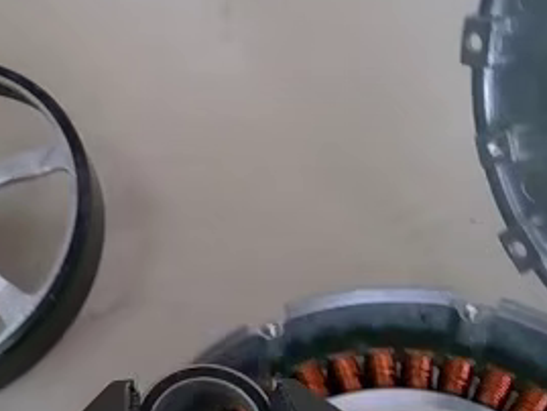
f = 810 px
How far away does pixel <432, 302> sit from the point where this was shot? Answer in a sentence. Seen from the camera, pixel <432, 302> lies at a depth of 0.144m.
I want the one farther from the camera, pixel <318, 306> or pixel <181, 253>. Answer in a sentence. Ranking pixel <318, 306> and pixel <181, 253> by depth, the farther comes out as pixel <181, 253>.
For pixel <86, 186> and pixel <537, 222>, how much farther from the camera is the first? Answer in a sentence. Pixel <86, 186> is more remote from the camera than pixel <537, 222> by 0.035m.
